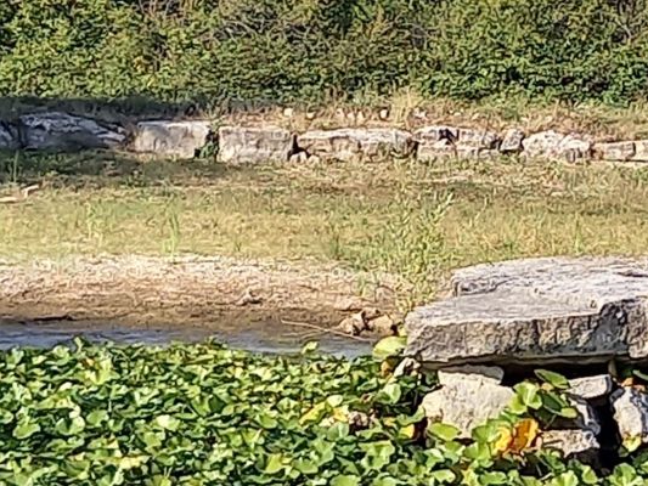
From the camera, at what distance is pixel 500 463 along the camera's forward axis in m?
7.13

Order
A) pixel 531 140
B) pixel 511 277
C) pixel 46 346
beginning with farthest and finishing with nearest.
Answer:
pixel 531 140, pixel 46 346, pixel 511 277

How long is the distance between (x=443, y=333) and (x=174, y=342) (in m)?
4.36

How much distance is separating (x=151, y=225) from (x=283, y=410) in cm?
850

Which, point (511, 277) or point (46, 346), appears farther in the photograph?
point (46, 346)

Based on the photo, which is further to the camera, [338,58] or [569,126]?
[338,58]

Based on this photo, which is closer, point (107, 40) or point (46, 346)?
point (46, 346)

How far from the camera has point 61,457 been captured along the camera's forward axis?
724cm

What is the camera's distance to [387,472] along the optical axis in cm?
707

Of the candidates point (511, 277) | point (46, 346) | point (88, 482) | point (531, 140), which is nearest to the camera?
point (88, 482)

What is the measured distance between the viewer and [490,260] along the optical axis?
14.2 meters

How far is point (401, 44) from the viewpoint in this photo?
91.6 feet

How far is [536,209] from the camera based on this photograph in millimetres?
17938

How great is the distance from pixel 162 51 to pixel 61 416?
2137 centimetres

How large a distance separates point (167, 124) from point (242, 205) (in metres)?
4.94

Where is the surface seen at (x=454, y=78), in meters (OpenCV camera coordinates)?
(1.36, -1.73, 26.70)

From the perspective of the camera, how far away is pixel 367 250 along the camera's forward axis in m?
14.7

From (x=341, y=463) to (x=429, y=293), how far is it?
5.03 metres

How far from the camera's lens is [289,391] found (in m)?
8.32

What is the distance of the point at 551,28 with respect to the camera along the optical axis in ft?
89.0

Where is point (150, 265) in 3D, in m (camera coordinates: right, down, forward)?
(-0.95, 0.12, 14.13)

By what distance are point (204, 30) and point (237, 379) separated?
20.3m

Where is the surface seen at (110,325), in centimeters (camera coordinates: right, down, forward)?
(-103, 40, 1248)
